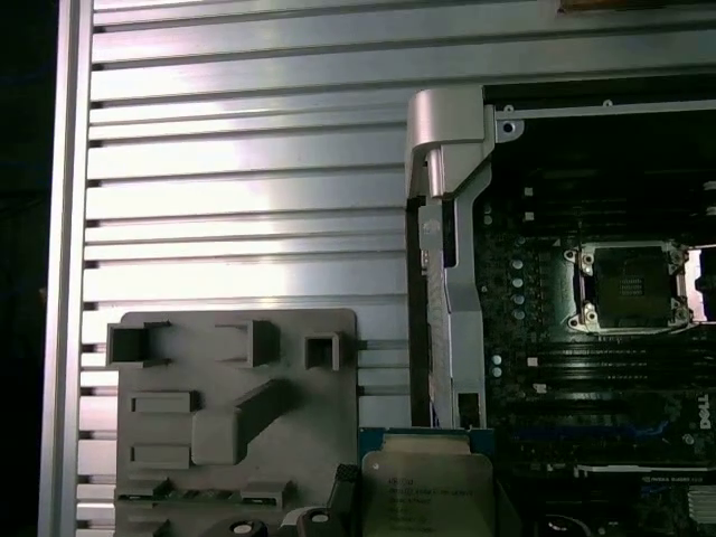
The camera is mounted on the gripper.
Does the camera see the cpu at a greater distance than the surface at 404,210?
nope
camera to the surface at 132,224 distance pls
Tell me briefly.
In camera coordinates, the surface at 132,224 has a depth of 41.9 cm.
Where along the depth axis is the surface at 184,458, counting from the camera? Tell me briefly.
The surface at 184,458 has a depth from the camera of 38.1 cm.
